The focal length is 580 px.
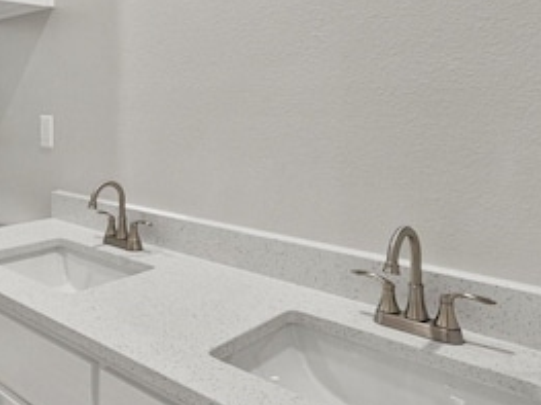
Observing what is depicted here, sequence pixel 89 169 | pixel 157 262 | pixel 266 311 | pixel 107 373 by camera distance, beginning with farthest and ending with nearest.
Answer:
pixel 89 169 > pixel 157 262 > pixel 266 311 > pixel 107 373

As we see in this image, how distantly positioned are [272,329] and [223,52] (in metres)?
0.71

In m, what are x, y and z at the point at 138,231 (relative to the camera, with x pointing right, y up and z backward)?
(-0.39, -0.09, -1.70)

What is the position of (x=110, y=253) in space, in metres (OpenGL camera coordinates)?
(-0.45, -0.15, -1.61)

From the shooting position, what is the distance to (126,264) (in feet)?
5.12

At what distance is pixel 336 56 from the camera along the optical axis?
135 cm

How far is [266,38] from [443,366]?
2.59 feet

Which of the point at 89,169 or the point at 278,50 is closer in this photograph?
the point at 278,50

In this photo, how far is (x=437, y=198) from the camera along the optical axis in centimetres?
129

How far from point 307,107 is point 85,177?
33.4 inches

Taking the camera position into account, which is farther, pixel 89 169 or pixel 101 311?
pixel 89 169

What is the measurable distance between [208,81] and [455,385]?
0.87 metres

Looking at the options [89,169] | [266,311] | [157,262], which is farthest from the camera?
[89,169]

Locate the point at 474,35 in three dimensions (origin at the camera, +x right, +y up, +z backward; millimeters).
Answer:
(372, 325, -1207)

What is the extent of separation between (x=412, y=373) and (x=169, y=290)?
49 cm

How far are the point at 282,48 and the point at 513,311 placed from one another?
70cm

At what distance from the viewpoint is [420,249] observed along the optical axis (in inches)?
49.2

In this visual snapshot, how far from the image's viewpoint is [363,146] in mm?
1350

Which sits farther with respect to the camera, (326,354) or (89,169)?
(89,169)

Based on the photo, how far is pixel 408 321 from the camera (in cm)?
123

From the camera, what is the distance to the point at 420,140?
1288 mm

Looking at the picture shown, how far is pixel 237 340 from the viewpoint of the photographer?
43.9 inches

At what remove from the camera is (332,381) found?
1.26 meters
